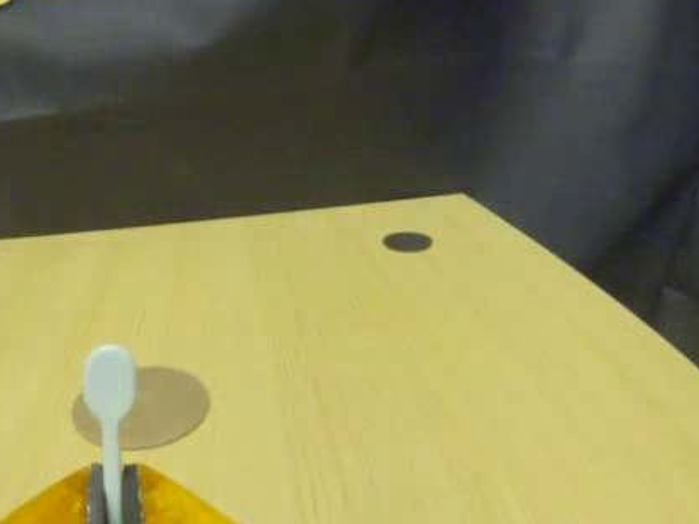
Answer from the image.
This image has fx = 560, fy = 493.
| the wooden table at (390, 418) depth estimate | 0.32 m |
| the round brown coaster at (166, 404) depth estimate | 0.32 m |
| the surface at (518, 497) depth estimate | 0.25 m |
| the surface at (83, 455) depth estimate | 0.27 m |
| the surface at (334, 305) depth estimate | 0.45 m |
